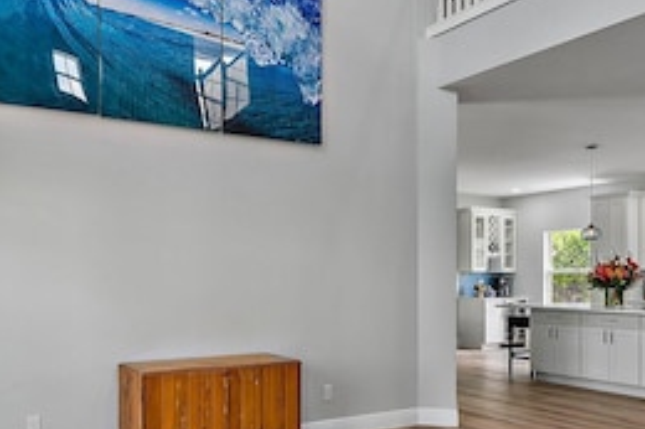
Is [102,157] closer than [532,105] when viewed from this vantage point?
Yes

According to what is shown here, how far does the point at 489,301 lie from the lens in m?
11.6

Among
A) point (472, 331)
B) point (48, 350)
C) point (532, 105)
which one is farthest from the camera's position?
point (472, 331)

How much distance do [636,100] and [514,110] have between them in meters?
0.99

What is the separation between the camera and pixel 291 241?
4.59 meters

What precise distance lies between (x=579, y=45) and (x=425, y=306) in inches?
82.3

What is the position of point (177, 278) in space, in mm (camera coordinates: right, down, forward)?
(-901, 415, 4103)

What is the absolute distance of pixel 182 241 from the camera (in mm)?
4146

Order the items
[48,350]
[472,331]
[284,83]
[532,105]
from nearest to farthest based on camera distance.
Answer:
[48,350] → [284,83] → [532,105] → [472,331]

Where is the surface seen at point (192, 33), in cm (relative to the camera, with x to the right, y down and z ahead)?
(-82, -111, 431)

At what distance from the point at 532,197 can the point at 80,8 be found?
9.59 m

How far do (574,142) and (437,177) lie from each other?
3149mm

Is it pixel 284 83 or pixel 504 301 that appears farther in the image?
pixel 504 301

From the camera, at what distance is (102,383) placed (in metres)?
3.78

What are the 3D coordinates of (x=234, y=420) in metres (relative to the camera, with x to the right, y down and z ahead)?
(-0.52, 1.22, 3.80)

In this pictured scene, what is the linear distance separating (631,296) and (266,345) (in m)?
7.41

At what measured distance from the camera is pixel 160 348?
4.00 m

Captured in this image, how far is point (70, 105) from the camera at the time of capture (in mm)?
3838

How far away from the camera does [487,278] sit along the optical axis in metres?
12.4

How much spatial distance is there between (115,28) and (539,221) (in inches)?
366

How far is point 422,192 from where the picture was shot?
5.21 metres

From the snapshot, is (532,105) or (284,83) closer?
(284,83)

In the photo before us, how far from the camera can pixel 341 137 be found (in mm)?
4898
